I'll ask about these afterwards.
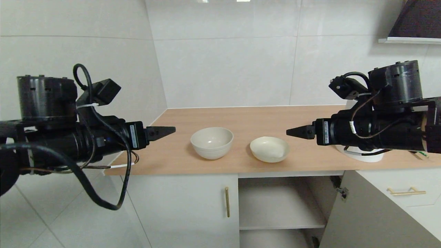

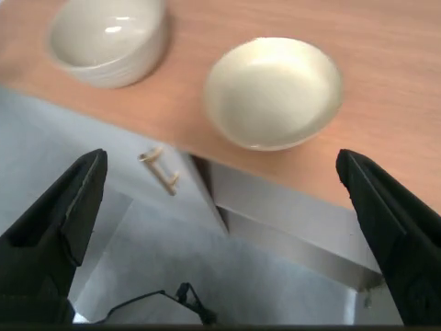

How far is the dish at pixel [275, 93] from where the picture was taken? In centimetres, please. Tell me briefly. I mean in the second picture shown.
Depth: 30.4 centimetres.
